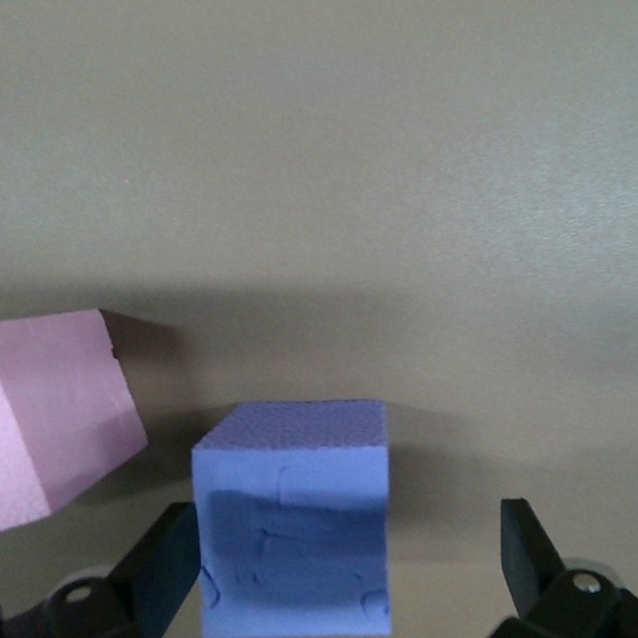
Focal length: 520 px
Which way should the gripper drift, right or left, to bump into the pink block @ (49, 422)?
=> left
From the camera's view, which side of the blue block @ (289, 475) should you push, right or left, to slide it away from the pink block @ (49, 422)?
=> left
